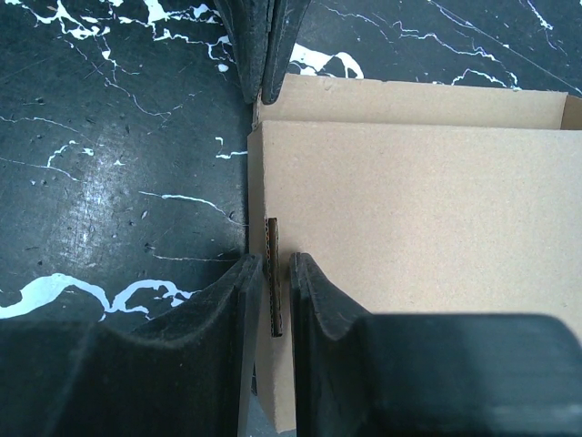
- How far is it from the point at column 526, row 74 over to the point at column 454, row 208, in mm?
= 123
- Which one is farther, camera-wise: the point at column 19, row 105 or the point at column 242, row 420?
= point at column 19, row 105
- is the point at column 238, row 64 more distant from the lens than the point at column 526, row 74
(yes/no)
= No
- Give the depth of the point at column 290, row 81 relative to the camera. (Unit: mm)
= 179
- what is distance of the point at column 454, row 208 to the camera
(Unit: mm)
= 170
